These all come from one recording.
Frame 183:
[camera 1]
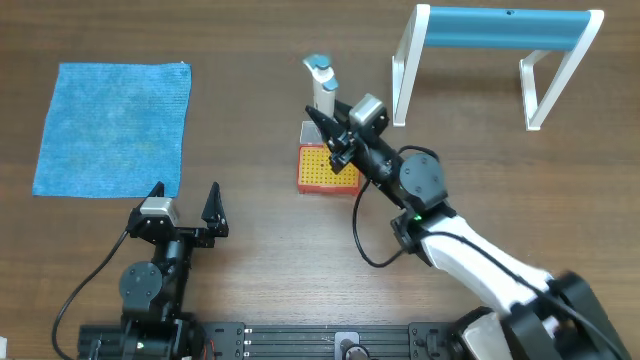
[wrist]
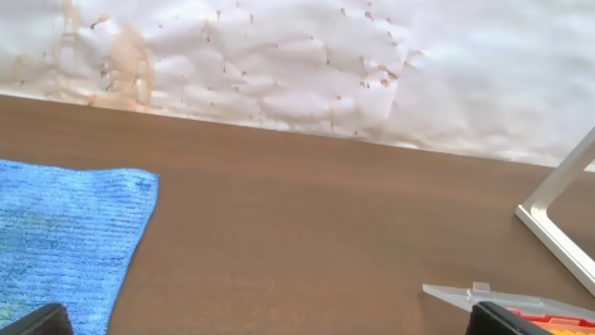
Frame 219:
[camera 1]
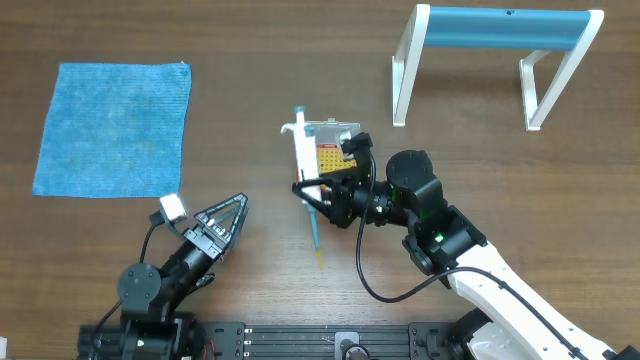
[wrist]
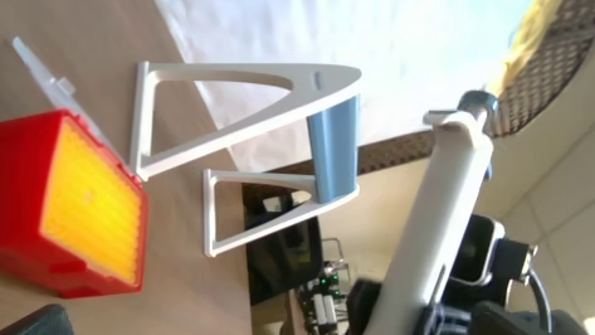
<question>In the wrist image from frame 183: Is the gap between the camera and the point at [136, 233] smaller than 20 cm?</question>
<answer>no</answer>
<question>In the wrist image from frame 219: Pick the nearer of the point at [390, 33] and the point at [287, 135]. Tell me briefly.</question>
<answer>That's the point at [390, 33].</answer>
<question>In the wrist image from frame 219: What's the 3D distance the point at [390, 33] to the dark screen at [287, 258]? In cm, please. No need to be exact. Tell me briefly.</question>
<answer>About 73 cm apart.</answer>
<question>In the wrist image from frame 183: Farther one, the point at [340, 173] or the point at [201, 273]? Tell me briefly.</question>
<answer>That's the point at [340, 173].</answer>
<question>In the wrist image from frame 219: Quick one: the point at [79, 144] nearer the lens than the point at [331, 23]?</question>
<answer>yes</answer>
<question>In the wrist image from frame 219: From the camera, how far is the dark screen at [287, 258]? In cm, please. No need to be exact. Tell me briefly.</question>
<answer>About 126 cm from the camera.</answer>
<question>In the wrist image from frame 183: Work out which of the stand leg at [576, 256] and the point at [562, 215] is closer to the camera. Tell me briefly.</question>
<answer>The stand leg at [576, 256] sits closer.</answer>
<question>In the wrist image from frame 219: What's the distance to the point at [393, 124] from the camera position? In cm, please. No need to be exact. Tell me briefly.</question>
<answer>It's roughly 112 cm from the lens.</answer>
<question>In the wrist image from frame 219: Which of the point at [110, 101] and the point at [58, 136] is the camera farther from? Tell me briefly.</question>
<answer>The point at [110, 101] is deeper.</answer>
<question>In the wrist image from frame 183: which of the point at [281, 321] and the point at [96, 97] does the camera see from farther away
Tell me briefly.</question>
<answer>The point at [96, 97], I'd say.</answer>
